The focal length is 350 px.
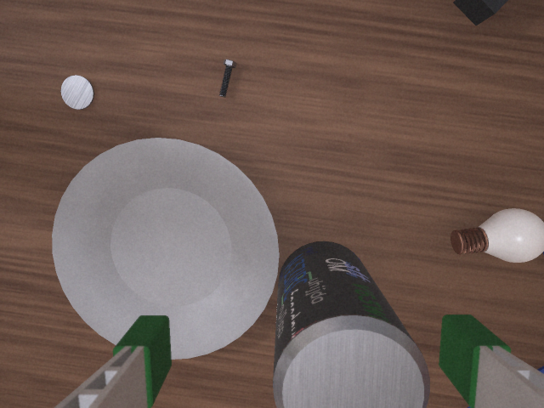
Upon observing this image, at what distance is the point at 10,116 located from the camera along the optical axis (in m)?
0.25

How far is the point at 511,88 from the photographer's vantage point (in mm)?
238

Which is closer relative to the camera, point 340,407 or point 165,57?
point 340,407

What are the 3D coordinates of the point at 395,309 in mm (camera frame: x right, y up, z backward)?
(94, -80, -266)

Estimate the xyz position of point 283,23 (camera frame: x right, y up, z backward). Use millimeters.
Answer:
(8, 122, -237)

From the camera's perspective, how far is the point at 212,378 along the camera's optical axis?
0.28 meters

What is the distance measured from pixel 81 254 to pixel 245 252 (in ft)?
0.39

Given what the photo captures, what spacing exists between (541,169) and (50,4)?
35.8 centimetres

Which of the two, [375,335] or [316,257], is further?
[316,257]

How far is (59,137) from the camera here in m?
0.26

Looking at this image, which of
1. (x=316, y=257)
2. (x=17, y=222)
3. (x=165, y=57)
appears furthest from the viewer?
(x=17, y=222)

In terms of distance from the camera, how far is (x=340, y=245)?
0.827 feet

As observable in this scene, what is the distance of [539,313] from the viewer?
0.860 ft

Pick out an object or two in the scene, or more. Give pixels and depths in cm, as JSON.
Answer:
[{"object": "bolt", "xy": [227, 76], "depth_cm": 23.8}, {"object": "bulb", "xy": [503, 236], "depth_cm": 22.4}, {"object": "plate", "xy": [166, 244], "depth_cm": 26.0}, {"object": "can", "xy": [341, 337], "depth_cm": 14.1}, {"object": "coin", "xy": [77, 92], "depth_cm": 24.7}]

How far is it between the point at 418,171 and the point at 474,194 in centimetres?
4.4

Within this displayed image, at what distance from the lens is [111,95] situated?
249mm

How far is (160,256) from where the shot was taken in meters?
0.26

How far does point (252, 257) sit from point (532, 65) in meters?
0.23
